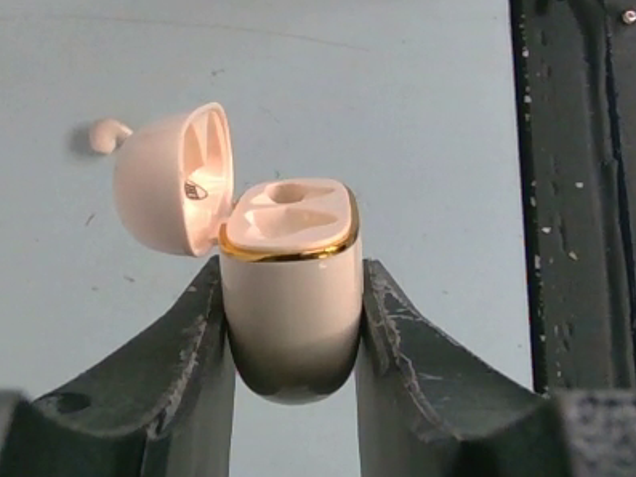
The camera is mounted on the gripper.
Which one's nearer, pixel x=503, y=127 or pixel x=611, y=410? pixel x=611, y=410
Is it pixel x=252, y=215 or pixel x=587, y=111 that's farther from the camera? pixel x=587, y=111
Distance of pixel x=566, y=357 from the lens, in millimetres? Leave out the unit. 387
Please report the distance between the lens and pixel x=372, y=125. I need it in millimetres. Leave out the unit. 401
Tell me the distance from the viewpoint to pixel x=15, y=319. I need it in millimetres. Leave out the unit. 336
